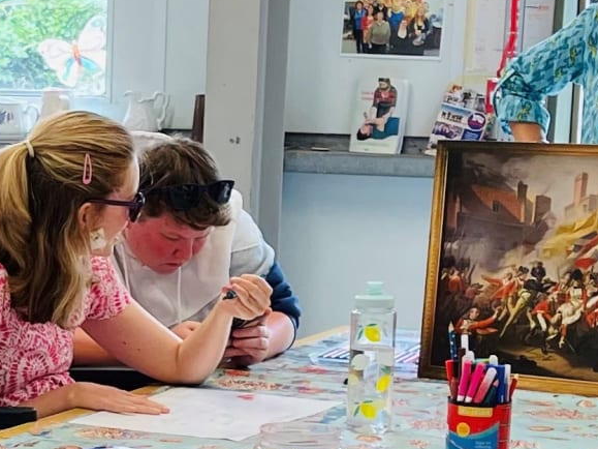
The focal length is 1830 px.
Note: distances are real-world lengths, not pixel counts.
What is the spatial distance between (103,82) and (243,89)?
1.32 metres

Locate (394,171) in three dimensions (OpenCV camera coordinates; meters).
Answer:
(0.25, -0.15, 5.31)

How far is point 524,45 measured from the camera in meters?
5.32

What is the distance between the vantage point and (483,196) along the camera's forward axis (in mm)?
2991

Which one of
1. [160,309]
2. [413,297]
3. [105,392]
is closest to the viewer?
[105,392]

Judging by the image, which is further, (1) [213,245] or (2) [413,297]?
(2) [413,297]

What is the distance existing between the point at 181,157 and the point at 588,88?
0.96 meters

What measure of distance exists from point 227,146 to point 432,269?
62.0 inches

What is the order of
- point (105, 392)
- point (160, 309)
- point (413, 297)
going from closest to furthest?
point (105, 392), point (160, 309), point (413, 297)

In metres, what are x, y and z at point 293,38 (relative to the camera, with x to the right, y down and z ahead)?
(-0.02, -0.54, 5.48)

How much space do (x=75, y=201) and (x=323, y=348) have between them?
74cm

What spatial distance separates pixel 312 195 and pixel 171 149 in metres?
2.24

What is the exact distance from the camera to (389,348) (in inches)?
108

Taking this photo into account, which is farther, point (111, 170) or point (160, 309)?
point (160, 309)

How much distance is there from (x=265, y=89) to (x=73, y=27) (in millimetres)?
1300

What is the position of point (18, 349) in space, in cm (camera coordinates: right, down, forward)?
(-44, 20, 294)

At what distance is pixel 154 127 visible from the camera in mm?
5605

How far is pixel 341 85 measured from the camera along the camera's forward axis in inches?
214

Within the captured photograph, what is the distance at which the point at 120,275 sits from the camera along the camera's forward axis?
11.3 feet

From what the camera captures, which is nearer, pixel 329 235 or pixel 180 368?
pixel 180 368

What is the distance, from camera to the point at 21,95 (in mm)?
5758

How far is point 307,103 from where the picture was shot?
18.0ft

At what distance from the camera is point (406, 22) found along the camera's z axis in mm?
5367
